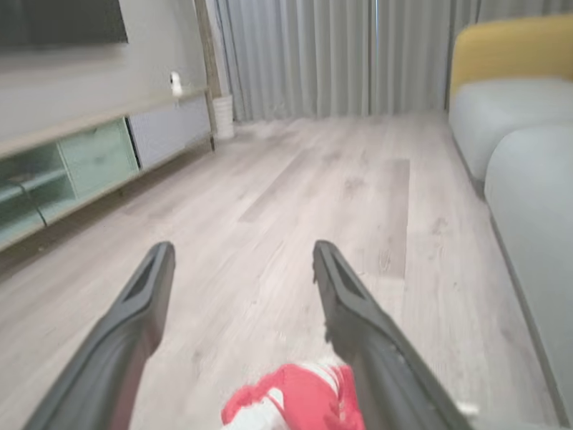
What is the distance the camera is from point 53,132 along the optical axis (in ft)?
5.193

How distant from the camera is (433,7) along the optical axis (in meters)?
3.016

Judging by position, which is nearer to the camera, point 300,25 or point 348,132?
point 348,132

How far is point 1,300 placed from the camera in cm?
121.2

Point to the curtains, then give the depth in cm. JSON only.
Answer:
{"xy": [355, 31], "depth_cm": 324.0}

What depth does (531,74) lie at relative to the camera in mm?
2256

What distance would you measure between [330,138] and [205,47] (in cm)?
128.4

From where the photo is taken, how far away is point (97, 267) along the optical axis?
4.490 ft

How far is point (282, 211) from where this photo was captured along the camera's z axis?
1687mm

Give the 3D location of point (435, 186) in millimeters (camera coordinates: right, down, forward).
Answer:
(706, -136, 1769)

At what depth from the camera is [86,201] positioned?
1687mm

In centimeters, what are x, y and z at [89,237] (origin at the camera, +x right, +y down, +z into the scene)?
(-98.3, 11.1, 163.9)

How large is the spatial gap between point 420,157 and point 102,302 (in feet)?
6.150

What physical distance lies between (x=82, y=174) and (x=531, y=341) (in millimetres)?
1861

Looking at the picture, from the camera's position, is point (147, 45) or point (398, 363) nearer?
point (398, 363)

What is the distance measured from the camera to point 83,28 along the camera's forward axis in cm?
190.1

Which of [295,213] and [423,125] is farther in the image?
[423,125]

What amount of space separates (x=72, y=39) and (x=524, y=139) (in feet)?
7.213
